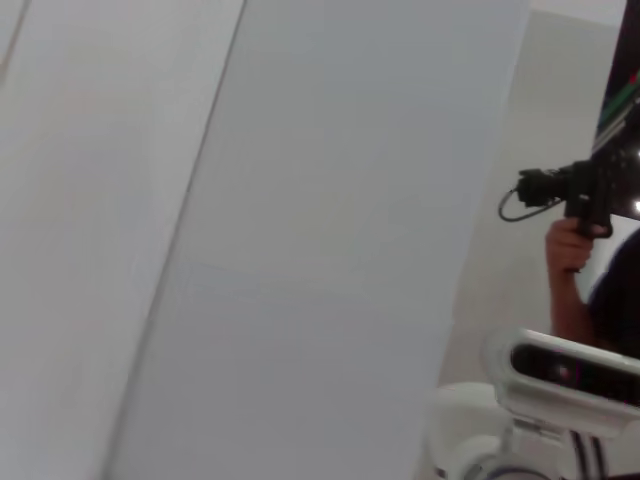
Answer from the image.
whats closer to the camera pixel (27,73) or the wall panel located at (299,241)
Pixel (27,73).
whats closer to the camera pixel (297,105) or pixel (169,81)
Pixel (169,81).
whats closer to the camera pixel (50,312) or pixel (327,239)
Pixel (50,312).
What's the camera depth reading for pixel (423,15)? Give it in inches.
32.1 inches.
Estimate the distance from the camera to pixel (225,86). Give it in inches.
32.8 inches.
How far is pixel (297,105) from the wall panel located at (299,241)? Give it in inches.
7.3 inches.
Tell me the distance between pixel (423,15) and pixel (50,312). Give it in inches.
23.2 inches.
